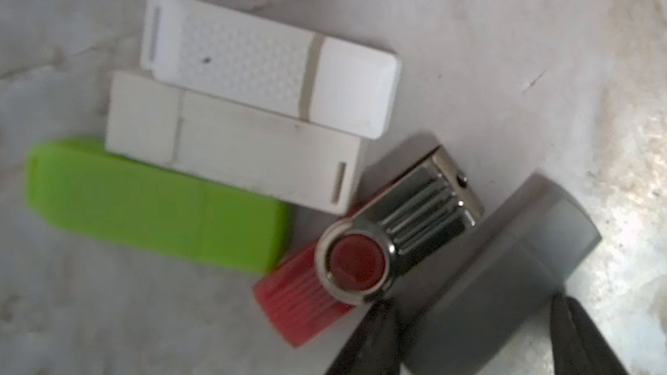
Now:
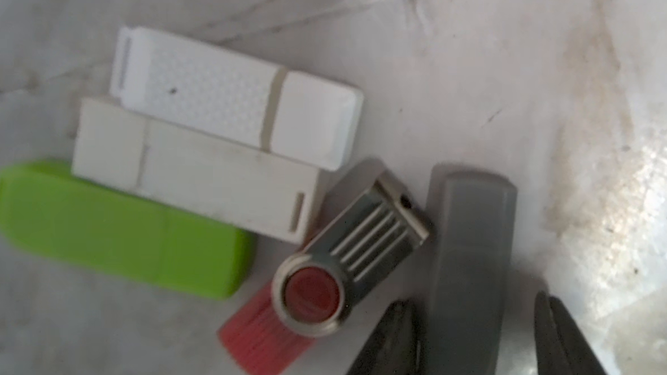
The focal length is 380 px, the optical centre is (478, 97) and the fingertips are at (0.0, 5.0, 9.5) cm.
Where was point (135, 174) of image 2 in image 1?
[171, 148]
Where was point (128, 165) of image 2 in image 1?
[163, 139]
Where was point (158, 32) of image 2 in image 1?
out of view
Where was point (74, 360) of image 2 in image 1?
[115, 339]
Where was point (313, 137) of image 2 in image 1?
[353, 105]
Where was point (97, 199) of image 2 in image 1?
[133, 175]
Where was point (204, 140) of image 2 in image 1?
[241, 111]
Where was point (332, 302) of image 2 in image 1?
[377, 271]
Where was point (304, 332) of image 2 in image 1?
[345, 298]
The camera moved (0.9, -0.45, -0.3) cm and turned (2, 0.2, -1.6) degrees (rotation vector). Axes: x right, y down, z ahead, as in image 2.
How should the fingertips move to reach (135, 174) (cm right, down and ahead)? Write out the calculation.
In image 1: (171, 148)
Lens distortion: small
With the camera's turn undone = (171, 148) rotated by (-2, -0.2, 1.6) degrees = (166, 153)
Disparity in x = 166 - 135 = 31 px
Pixels from centre = 166 - 478 = -312 px
Depth = (focal length × move right - pixels from centre × move ahead) / disparity = (380 × 0.9 - (-312) × (-0.3)) / 31 = (342 - 93.6) / 31 = 248.4 / 31 = 8.0 cm
Right of the camera = (x - centre x) × depth / focal length = (135 - 478) × 8.0 / 380 = -7.2 cm
Down from the camera = (y - centre y) × depth / focal length = (174 - 97) × 8.0 / 380 = 1.6 cm
From the fingertips = (right, down, depth) - fingertips = (-7.2, 1.6, 8.0) - (0.0, 5.0, 9.5) = (-7.2, -3.4, -1.5) cm
Between the fingers? no
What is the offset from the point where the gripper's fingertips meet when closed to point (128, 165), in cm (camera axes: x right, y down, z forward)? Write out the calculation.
In image 1: (163, 139)
Lens distortion: small
With the camera's turn undone = (163, 139) rotated by (-2, -0.2, 1.6) degrees = (158, 144)
Disparity in x = 158 - 128 = 30 px
Pixels from centre = 158 - 478 = -320 px
Depth = (focal length × move right - pixels from centre × move ahead) / disparity = (380 × 0.9 - (-320) × (-0.3)) / 30 = (342 - 96) / 30 = 246 / 30 = 8.2 cm
Right of the camera = (x - centre x) × depth / focal length = (128 - 478) × 8.2 / 380 = -7.6 cm
Down from the camera = (y - centre y) × depth / focal length = (165 - 97) × 8.2 / 380 = 1.5 cm
From the fingertips = (right, down, depth) - fingertips = (-7.6, 1.5, 8.2) - (0.0, 5.0, 9.5) = (-7.6, -3.5, -1.3) cm
Between the fingers? no
